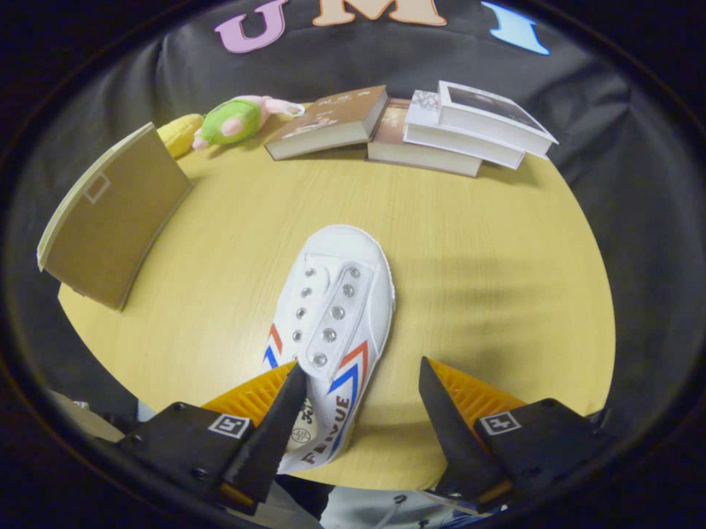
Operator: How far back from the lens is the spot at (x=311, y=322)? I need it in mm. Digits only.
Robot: 158
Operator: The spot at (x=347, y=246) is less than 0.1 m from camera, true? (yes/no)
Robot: No.
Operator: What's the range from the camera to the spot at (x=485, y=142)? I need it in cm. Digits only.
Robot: 24.5
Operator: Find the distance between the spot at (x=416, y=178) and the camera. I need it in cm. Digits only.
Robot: 29.4
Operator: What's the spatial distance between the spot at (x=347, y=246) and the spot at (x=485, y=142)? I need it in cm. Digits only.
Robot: 24.9
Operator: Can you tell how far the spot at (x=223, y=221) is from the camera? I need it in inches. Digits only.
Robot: 11.7
